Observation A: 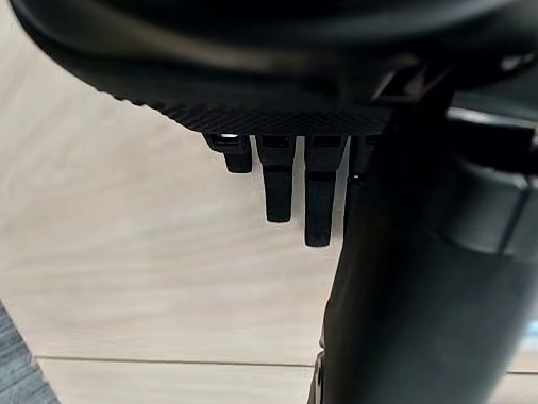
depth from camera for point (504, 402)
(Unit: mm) 159 mm
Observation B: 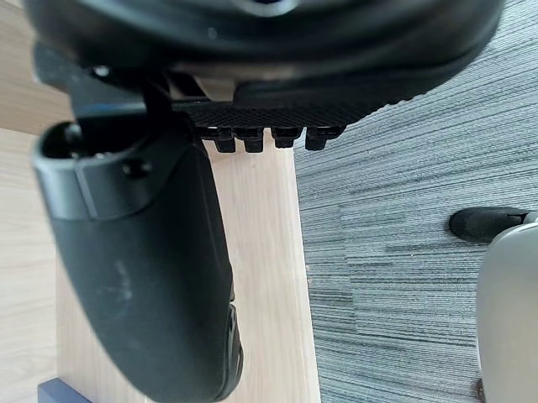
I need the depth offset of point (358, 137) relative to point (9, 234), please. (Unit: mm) 173 mm
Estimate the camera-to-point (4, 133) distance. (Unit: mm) 466 mm
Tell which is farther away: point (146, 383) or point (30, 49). point (30, 49)
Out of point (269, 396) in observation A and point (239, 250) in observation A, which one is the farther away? point (269, 396) in observation A
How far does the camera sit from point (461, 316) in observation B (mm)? 498 mm
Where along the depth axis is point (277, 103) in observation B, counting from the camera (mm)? 62 mm
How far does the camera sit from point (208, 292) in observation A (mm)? 250 mm
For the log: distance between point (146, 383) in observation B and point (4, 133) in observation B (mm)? 648 mm
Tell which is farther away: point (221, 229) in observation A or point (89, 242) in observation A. point (89, 242) in observation A
